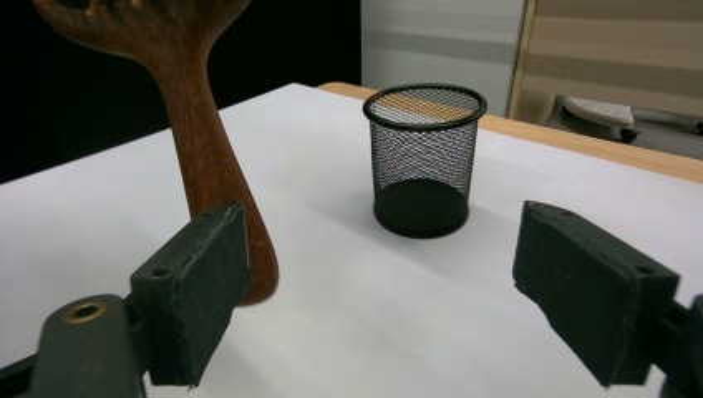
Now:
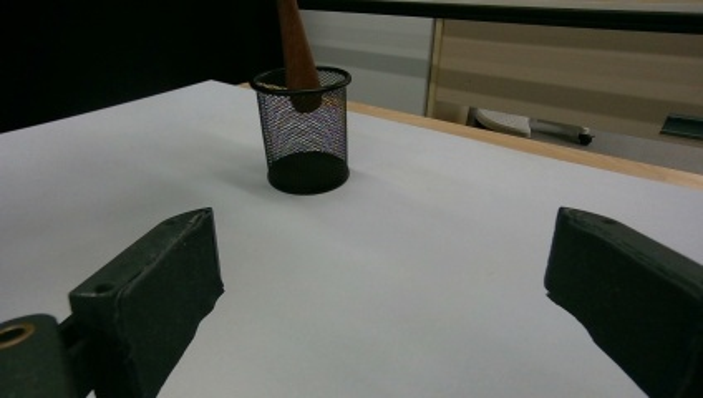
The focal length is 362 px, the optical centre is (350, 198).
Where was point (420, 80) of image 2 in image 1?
[504, 67]
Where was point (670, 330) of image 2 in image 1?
on the gripper
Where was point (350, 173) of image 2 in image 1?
[470, 210]
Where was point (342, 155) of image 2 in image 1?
[463, 188]
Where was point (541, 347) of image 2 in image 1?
out of view
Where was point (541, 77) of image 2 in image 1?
[659, 60]
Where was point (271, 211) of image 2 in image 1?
[383, 259]
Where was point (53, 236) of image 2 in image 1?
hidden
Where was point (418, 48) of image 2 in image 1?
[505, 32]
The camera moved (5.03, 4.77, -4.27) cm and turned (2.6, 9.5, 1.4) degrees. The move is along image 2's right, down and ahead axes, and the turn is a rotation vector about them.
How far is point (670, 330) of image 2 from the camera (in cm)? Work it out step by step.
In image 1: it moves with the camera, so can't triangulate
Estimated depth ~ 6.3 cm
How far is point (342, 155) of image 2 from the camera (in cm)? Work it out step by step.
In image 1: (463, 188)
Lens distortion: small
Corrected for the turn = (463, 188) rotated by (-2.6, -9.5, -1.4) degrees = (400, 203)
Parallax in x = 400 - 342 = 58 px
Pixels from centre = 400 - 350 = 50 px
Depth = (focal length * move right - pixels from centre * move ahead) / parallax = (362 * 5.03 - 50 * (-4.27)) / 58 = (1820.86 - (-213.5)) / 58 = 2034.36 / 58 = 35.1 cm
